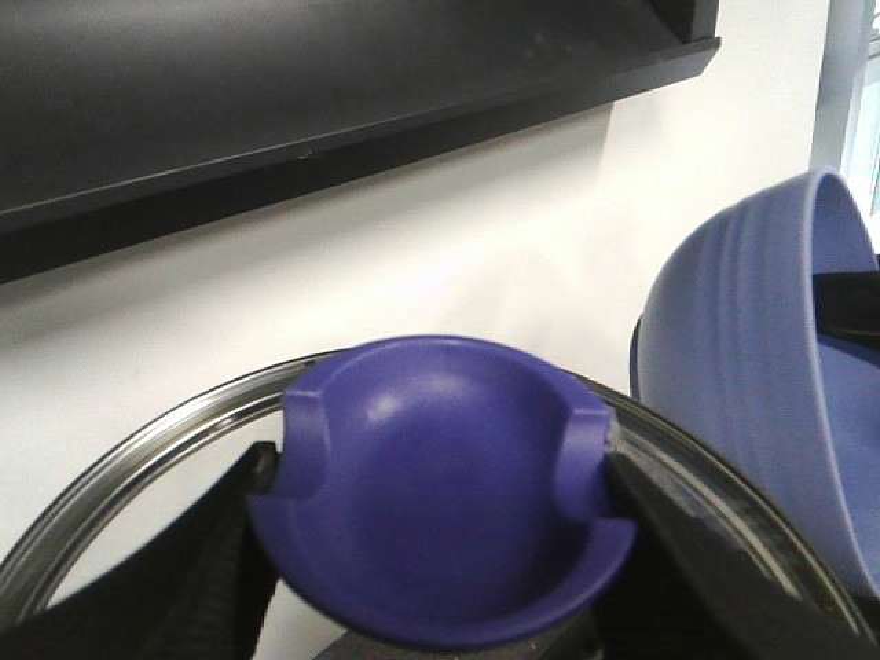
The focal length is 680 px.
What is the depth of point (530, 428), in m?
0.120
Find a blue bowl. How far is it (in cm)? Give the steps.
Pixel: (435, 512)
Endpoints: (284, 443), (627, 549)
Apparent span = sqrt((627 - 284)^2 + (549 - 443)^2) = 359 px
True span: about 5.5 cm
Depth = focal length * true span / apparent span = 680 * 5.5 / 359 = 10.4 cm
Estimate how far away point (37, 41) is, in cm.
22.0
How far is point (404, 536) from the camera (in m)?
0.108
